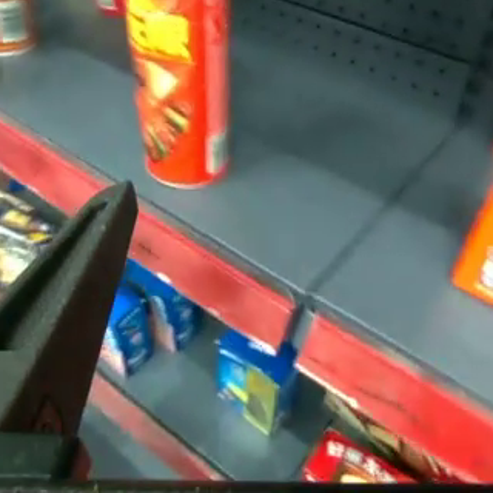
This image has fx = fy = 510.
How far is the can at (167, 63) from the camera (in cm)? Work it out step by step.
True size ≈ 6.5 cm
Opposite edges: (133, 63), (228, 63)
Size in the image = 228 − 133 = 95 px
Depth = focal length × true size ÷ size in the image = 510 × 6.5 ÷ 95 = 34.9 cm
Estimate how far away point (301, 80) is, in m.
0.54
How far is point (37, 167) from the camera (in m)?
0.43
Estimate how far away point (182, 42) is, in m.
0.33
